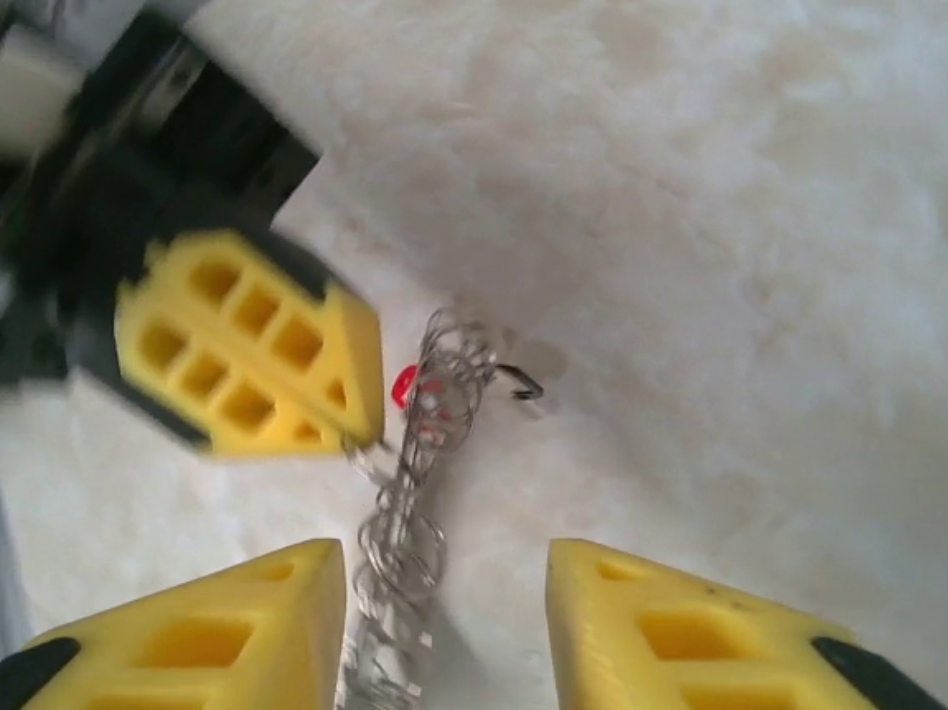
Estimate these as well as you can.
Relative to my gripper, is the small dark hook at (523, 387) on the left or the right?
a: right b: left
Answer:
a: right
Moving forward 10 inches along where it's aimed, does the hand stay short of the small dark hook at (523, 387)?
a: No b: Yes
Answer:
a: No
